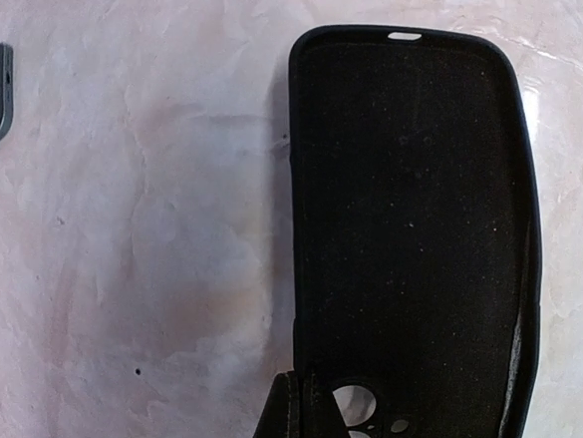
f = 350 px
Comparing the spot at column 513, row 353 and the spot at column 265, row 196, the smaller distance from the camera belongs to the spot at column 513, row 353.
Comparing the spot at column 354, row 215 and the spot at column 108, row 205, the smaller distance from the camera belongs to the spot at column 354, row 215.
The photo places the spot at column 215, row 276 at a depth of 12.6 cm.
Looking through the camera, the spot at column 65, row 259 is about 14.4 cm away.
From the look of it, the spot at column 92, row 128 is 14.0 cm from the camera.
